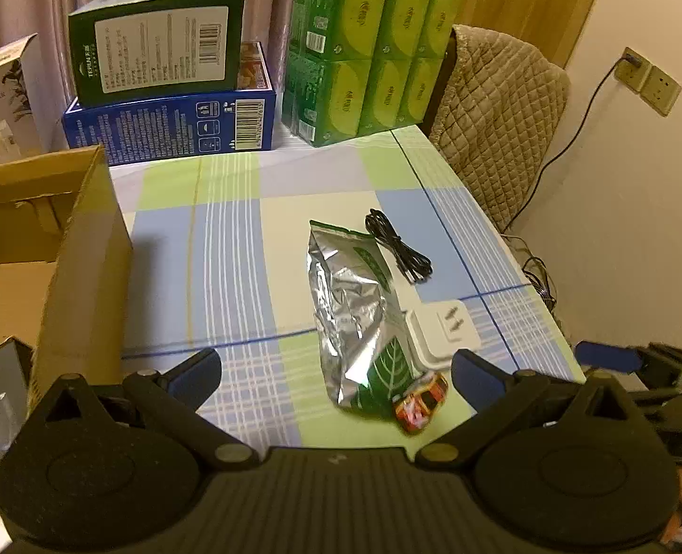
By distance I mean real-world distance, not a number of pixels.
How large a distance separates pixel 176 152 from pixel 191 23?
175 millimetres

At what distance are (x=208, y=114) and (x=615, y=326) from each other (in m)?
0.961

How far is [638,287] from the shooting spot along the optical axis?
609mm

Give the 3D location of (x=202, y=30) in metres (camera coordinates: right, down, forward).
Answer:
(-0.148, -0.263, 0.288)

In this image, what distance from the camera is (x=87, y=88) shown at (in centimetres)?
28.5

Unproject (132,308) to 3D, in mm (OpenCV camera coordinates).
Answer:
(-191, 30, 282)

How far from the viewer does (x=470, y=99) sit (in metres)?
0.610

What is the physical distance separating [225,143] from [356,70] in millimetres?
200

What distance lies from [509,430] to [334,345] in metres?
0.215

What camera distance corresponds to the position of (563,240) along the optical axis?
0.812m

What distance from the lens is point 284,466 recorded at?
2.25 inches

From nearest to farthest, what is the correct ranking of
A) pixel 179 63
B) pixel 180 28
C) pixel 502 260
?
1. pixel 180 28
2. pixel 179 63
3. pixel 502 260

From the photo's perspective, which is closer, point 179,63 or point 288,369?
point 288,369

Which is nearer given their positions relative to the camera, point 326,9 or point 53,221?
point 53,221

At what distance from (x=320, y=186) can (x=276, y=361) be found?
23.3cm

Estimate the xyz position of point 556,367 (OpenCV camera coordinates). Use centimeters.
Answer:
(23.6, 10.1, 32.7)

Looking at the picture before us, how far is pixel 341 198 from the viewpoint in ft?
1.376

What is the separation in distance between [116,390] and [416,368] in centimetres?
24.2

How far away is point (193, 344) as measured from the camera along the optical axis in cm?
27.8

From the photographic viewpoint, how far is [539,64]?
1.924ft

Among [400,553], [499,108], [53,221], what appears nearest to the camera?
[400,553]

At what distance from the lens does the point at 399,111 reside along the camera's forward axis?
527mm

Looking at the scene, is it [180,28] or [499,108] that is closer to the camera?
[180,28]
